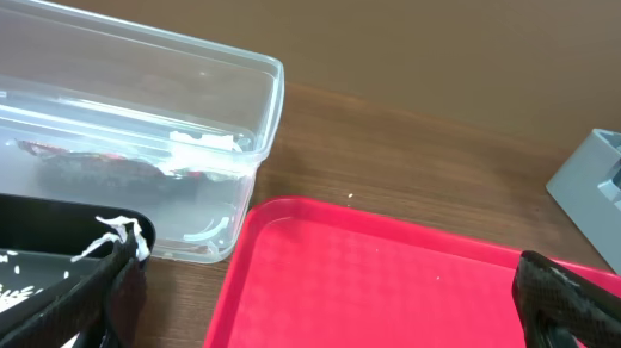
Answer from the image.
Q: Is the red tray at <350, 278> leftward or rightward of the gripper?
A: right
Q: What distance separates the red tray at <350, 278> from the camera?
A: 0.311 m
